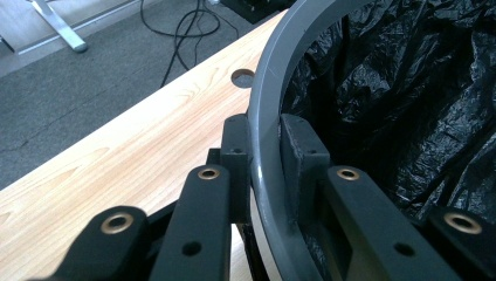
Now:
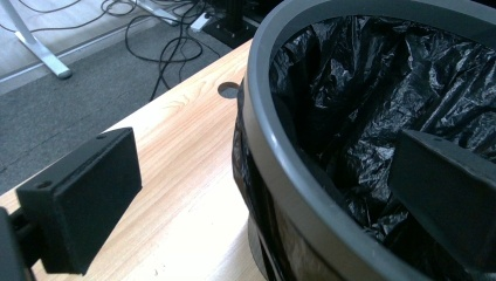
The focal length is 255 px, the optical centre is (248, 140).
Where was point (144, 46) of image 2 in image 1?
[159, 18]
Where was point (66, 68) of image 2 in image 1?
[81, 41]
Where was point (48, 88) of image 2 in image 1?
[65, 62]
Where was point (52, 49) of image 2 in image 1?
[67, 21]
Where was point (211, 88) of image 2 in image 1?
[223, 76]
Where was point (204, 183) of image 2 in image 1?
hidden
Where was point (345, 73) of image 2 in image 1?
[382, 83]
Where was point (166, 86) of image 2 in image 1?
[181, 62]
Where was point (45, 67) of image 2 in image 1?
[61, 40]
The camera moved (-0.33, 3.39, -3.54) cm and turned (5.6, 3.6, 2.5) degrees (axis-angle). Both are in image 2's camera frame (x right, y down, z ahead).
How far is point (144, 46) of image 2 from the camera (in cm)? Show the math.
Match in image 1: (159, 18)
Lens distortion: small
Without the rotation = (159, 18) rotated by (-5.6, -3.6, -2.5) degrees = (140, 49)
Parallax in x = 140 − 144 = -4 px, too small to triangulate
Estimated depth ≈ 157.8 cm
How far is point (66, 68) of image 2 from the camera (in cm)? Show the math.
Match in image 1: (81, 41)
Lens distortion: small
Without the rotation = (81, 41) rotated by (-5.6, -3.6, -2.5) degrees = (59, 73)
Parallax in x = 59 − 66 = -7 px, too small to triangulate
Estimated depth ≈ 134.9 cm
